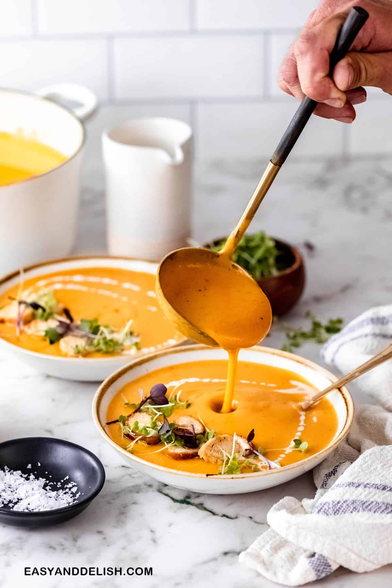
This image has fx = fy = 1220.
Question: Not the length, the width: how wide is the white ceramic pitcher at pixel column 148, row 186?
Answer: 0.081m

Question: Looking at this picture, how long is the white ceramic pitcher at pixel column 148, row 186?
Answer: 0.135m

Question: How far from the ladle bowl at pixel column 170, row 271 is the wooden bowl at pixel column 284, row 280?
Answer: 0.203m

